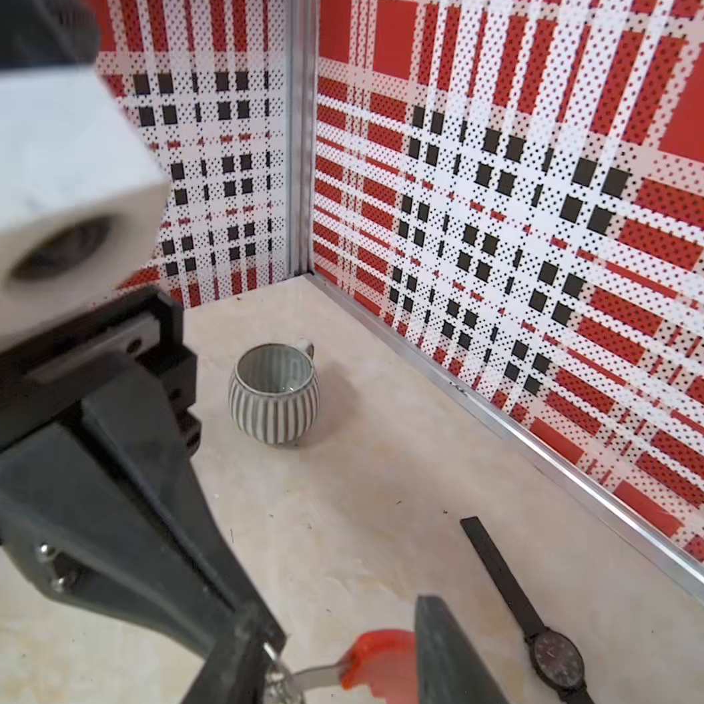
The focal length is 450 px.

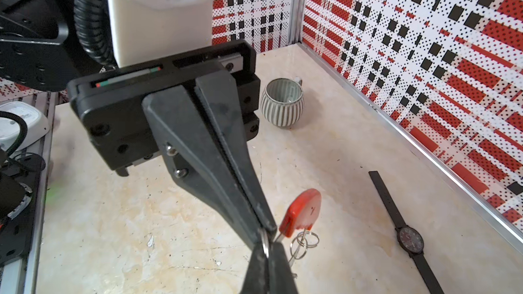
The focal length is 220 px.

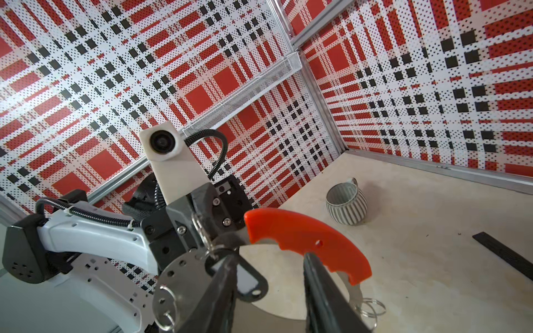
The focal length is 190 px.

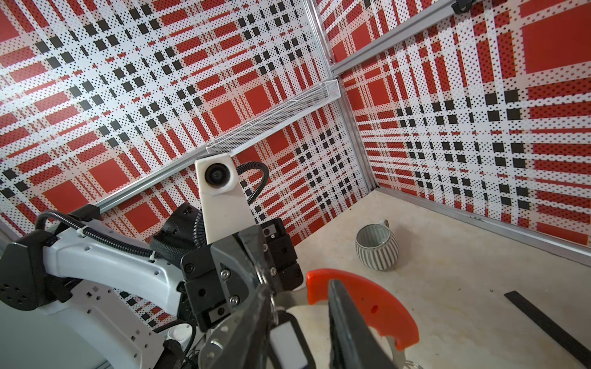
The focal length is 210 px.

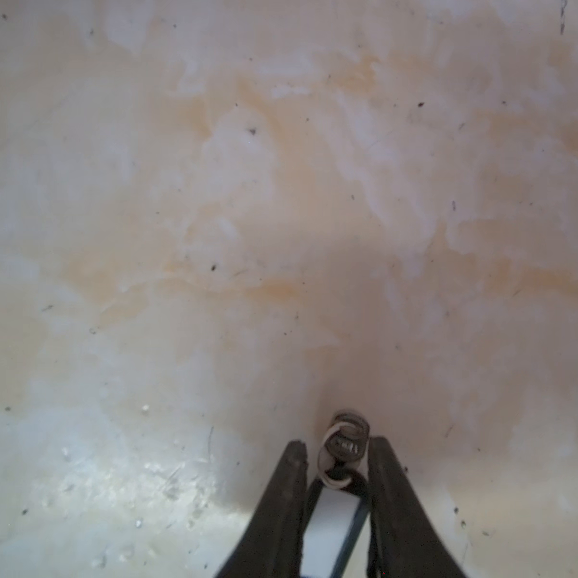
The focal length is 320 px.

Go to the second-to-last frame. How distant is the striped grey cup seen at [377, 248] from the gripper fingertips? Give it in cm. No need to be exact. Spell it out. forty-three centimetres
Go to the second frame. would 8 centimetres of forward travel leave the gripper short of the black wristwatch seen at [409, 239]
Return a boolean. true
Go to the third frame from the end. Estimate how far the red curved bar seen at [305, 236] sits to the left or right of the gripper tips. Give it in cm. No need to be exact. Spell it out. right: three centimetres
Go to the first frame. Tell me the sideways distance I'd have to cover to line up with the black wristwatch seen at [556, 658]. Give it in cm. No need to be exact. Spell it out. right: eighteen centimetres
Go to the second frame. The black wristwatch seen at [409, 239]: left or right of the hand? right
